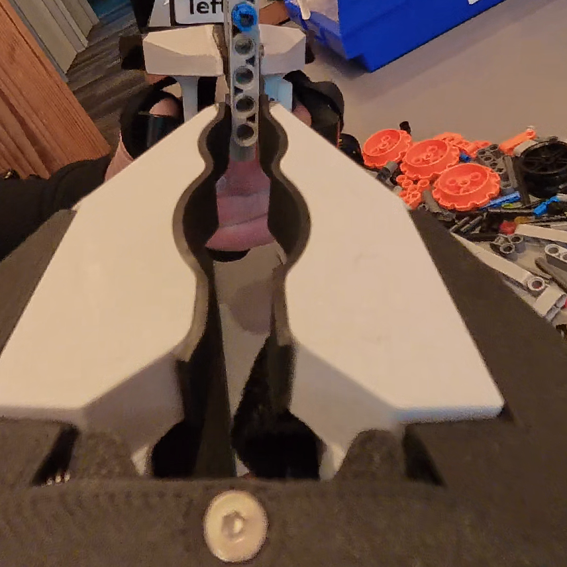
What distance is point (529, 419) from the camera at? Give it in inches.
Estimated at 2.8 inches.
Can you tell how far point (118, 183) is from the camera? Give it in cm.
That's 9.7 centimeters.
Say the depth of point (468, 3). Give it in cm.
The depth is 48.8 centimeters.
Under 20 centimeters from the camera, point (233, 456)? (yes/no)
no
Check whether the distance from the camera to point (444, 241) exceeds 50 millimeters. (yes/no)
yes
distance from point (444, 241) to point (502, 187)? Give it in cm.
Close to 27.2 centimeters.
